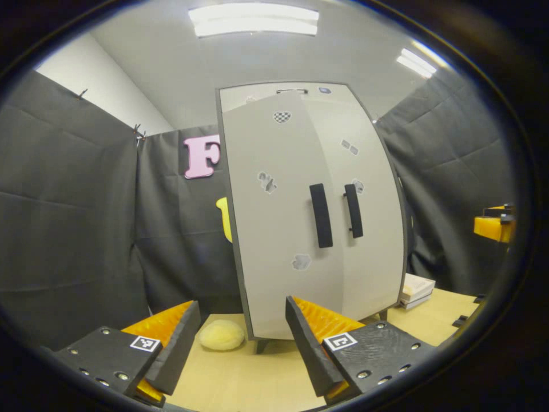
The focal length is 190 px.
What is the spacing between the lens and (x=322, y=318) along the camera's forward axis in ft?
0.32

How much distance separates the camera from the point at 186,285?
0.61 m

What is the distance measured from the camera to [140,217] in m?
0.63

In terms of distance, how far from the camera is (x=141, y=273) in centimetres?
58.1

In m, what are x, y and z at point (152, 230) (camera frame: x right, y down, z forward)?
(-0.494, 0.118, 0.624)

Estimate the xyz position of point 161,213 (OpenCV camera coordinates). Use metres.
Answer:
(-0.456, 0.033, 0.641)

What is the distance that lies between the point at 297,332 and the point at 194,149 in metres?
0.81

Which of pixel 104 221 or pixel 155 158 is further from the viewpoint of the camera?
pixel 155 158

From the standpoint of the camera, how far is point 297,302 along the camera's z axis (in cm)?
12.5

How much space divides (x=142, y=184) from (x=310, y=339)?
839mm

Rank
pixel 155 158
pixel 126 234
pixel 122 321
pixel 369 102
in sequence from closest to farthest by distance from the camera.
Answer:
1. pixel 122 321
2. pixel 126 234
3. pixel 155 158
4. pixel 369 102

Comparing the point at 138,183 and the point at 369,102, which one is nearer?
the point at 138,183

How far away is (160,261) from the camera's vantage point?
0.61 metres

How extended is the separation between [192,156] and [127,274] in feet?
2.09

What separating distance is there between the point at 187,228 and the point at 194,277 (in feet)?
0.76

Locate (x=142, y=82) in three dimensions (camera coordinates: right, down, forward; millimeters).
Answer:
(-1080, -1279, 929)

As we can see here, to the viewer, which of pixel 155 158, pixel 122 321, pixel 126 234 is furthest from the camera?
pixel 155 158

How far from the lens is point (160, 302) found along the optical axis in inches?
23.01

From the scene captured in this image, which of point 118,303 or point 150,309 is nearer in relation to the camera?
point 118,303

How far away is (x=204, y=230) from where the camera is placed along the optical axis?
2.181 feet

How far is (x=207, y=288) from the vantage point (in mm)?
633

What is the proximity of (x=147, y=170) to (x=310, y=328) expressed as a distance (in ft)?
2.75
